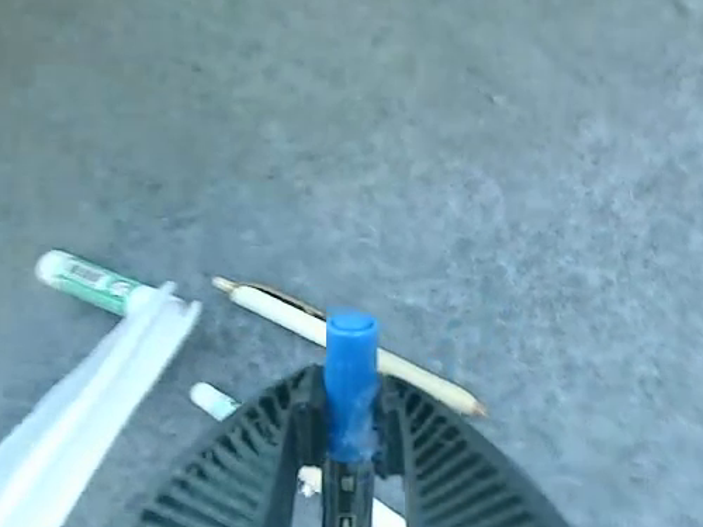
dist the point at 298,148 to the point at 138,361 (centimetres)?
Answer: 13.0 centimeters
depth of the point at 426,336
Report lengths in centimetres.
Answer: 28.0 centimeters
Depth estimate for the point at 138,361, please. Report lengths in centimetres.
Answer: 31.4 centimeters
